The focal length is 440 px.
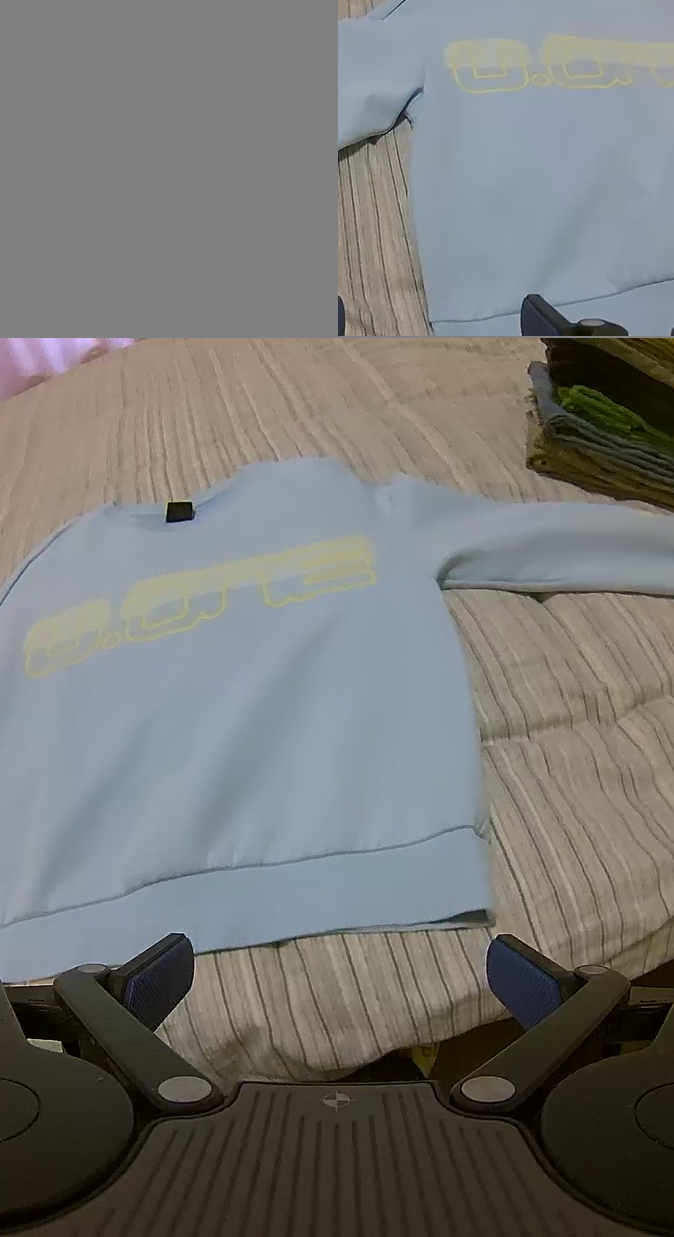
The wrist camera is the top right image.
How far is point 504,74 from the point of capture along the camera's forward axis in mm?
506

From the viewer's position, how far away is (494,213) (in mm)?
412

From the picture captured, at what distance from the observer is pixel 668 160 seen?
476 millimetres

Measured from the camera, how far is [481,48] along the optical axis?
51.9 centimetres

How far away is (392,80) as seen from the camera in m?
0.47

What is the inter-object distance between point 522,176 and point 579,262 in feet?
0.34

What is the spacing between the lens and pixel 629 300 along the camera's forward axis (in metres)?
0.38

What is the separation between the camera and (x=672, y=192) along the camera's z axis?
1.494 ft

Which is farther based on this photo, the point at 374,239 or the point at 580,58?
the point at 580,58

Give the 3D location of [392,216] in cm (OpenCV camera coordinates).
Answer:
(-10.5, 4.4, 39.3)

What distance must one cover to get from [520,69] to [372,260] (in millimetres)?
281

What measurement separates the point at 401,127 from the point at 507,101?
0.12 metres

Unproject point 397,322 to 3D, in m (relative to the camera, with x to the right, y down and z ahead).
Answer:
(-0.091, 0.133, 0.351)

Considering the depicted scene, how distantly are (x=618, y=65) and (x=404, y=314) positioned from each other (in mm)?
394

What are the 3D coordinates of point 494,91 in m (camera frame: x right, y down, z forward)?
(-0.012, -0.087, 0.491)

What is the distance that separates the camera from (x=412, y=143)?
1.432ft

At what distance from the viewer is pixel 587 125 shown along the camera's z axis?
19.20 inches

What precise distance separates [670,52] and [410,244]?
436 millimetres

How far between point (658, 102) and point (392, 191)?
0.34 meters

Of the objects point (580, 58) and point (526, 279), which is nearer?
point (526, 279)

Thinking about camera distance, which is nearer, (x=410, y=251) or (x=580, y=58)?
(x=410, y=251)
